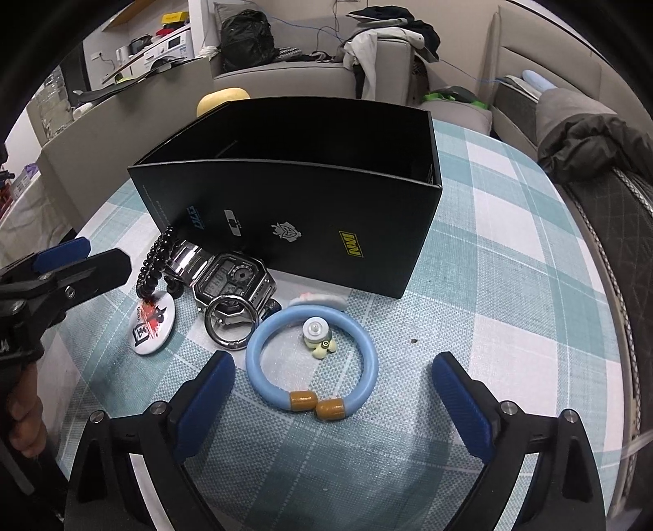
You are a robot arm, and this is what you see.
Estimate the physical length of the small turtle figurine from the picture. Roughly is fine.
20 millimetres
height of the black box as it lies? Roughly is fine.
72 millimetres
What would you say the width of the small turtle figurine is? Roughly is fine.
13 millimetres
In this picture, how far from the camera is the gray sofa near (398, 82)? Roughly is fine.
890 millimetres
